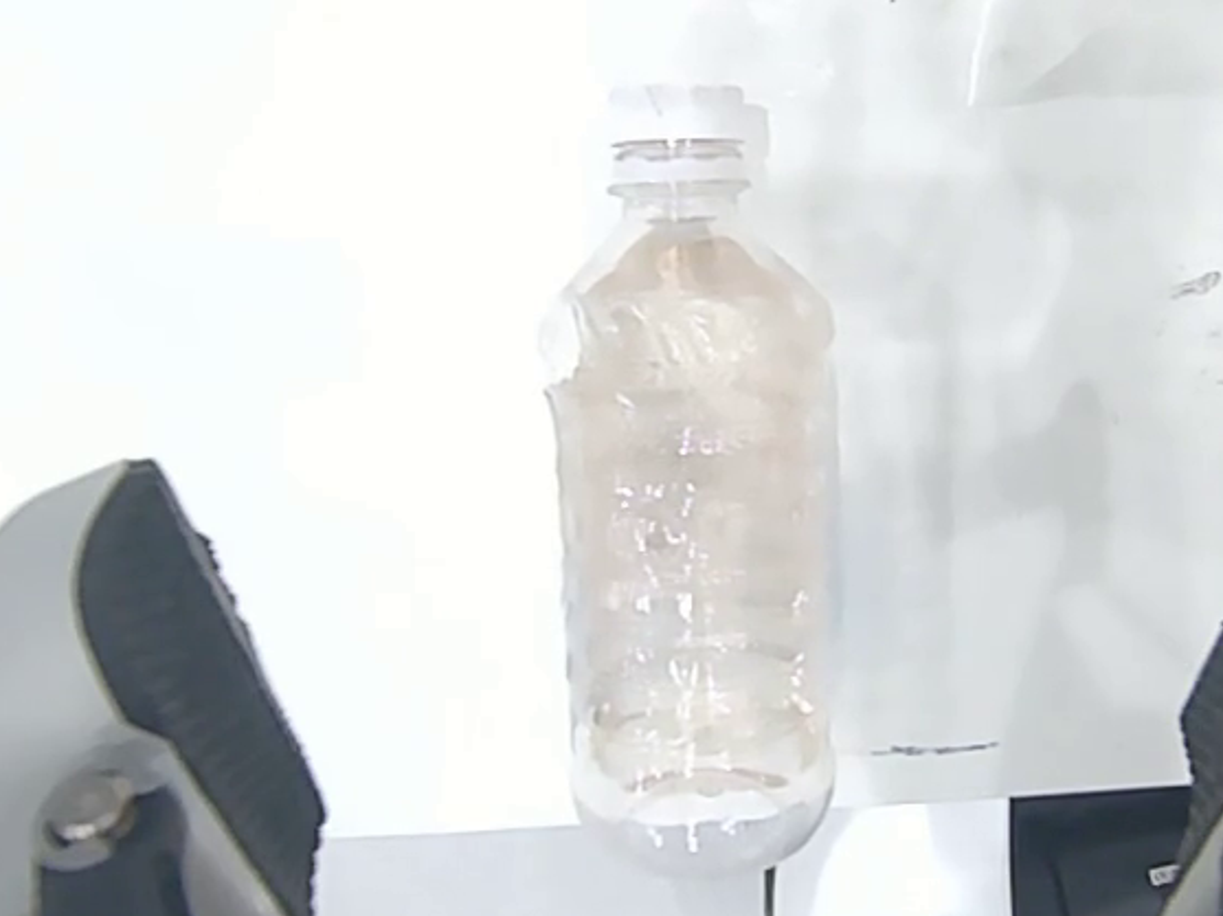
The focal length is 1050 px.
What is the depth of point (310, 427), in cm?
28.1
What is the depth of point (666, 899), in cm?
105.1
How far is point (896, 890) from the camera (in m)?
0.640
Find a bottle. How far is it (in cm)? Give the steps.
Position in the image: (688, 345)
Edge pixels: (684, 88), (701, 868)
Size in the image = √((701 − 684)² + (868 − 88)²) = 780 px
Real size ≈ 18.1 cm
Distance = focal length × real size ÷ size in the image = 1050 × 18.1 ÷ 780 = 24.4 cm
